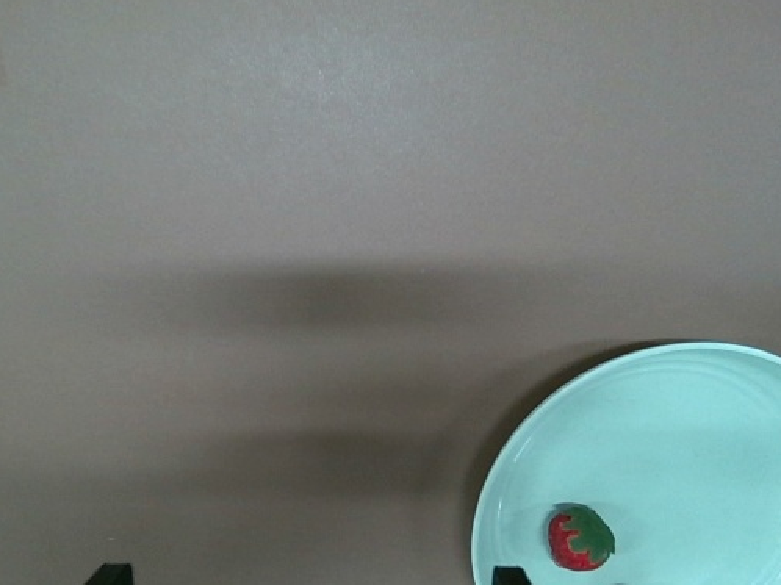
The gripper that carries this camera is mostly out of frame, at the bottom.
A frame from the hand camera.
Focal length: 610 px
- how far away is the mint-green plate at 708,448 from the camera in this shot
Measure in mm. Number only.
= 308
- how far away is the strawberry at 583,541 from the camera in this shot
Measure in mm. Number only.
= 291
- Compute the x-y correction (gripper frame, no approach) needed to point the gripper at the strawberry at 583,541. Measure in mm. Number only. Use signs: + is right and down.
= +121, +42
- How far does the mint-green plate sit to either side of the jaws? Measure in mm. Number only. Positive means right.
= +192
